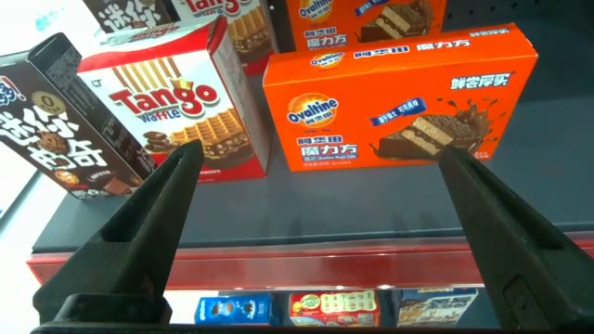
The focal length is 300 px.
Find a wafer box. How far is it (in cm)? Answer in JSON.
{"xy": [163, 75], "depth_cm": 19.7}
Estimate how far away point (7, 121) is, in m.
0.229
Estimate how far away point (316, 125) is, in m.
0.237
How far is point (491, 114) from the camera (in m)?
0.213
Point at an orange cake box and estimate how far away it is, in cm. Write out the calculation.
Pixel: (378, 101)
Opposite edges: (274, 120), (522, 88)
Size in the image = √((522 − 274)² + (120 − 88)²) = 250 px
Actual size ≈ 17.0 cm
Depth = focal length × actual size / size in the image = 300 × 17.0 / 250 = 20.4 cm
